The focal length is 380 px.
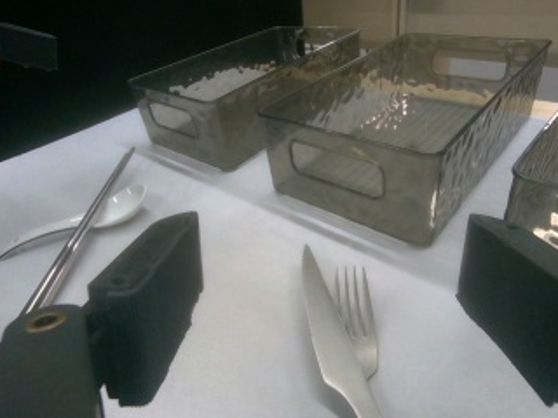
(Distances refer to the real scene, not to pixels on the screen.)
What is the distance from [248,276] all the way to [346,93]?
0.736ft

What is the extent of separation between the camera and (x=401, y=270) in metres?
0.251

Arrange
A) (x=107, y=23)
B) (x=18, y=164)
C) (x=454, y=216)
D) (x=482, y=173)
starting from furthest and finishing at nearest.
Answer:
(x=107, y=23)
(x=18, y=164)
(x=482, y=173)
(x=454, y=216)

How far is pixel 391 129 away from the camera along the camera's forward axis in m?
0.408

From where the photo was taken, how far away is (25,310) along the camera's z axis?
0.893ft

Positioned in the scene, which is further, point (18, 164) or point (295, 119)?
point (18, 164)

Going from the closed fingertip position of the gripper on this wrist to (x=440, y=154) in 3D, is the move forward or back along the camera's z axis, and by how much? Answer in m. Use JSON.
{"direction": "forward", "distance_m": 0.106}

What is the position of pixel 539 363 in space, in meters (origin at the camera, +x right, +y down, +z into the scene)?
(0.047, 0.028, 0.066)

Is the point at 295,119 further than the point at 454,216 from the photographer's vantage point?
Yes

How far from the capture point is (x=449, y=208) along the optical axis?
267 millimetres

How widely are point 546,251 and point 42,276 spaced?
0.335 metres

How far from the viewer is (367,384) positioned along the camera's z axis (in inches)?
7.17

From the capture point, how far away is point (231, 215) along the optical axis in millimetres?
331

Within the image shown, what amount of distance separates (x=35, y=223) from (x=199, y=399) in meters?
0.261

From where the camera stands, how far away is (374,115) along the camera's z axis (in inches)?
17.30

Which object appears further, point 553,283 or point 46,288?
point 46,288

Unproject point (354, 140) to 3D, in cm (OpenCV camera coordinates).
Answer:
(5.0, -4.5, 24.8)

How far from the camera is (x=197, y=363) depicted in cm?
21.9

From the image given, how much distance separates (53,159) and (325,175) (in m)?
0.344

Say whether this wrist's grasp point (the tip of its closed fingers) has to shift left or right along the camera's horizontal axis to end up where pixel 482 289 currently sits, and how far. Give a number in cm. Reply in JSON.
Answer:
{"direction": "right", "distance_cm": 3.2}

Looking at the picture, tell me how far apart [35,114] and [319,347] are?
0.886 metres

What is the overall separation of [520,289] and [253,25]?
46.58 inches

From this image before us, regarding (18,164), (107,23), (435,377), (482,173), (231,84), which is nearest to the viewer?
(435,377)

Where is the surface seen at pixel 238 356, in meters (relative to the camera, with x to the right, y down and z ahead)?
(-0.023, 0.085, 0.219)

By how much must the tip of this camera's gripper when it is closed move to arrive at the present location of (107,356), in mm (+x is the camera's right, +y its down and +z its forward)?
(-43, 18, -46)

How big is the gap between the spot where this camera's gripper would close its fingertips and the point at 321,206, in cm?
20.2

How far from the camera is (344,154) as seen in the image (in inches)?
10.28
